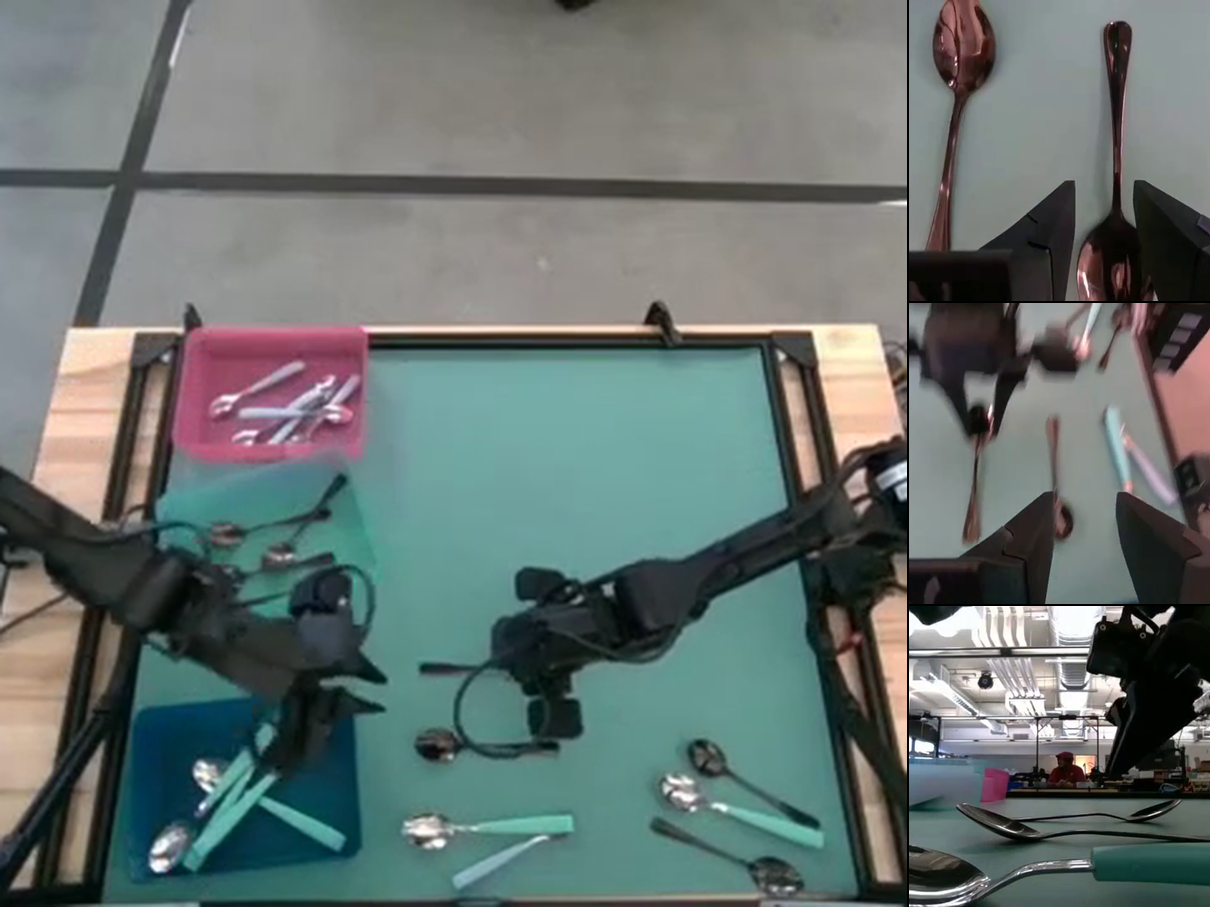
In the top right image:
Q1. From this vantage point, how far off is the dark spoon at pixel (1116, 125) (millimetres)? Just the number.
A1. 157

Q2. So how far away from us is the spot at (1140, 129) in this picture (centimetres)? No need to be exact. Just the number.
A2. 16

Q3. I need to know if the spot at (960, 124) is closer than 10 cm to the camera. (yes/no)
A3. no

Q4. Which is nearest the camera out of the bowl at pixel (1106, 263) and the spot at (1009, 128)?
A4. bowl at pixel (1106, 263)

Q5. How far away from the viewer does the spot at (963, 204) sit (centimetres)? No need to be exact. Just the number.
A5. 16

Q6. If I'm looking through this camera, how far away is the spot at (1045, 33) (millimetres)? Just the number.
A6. 174

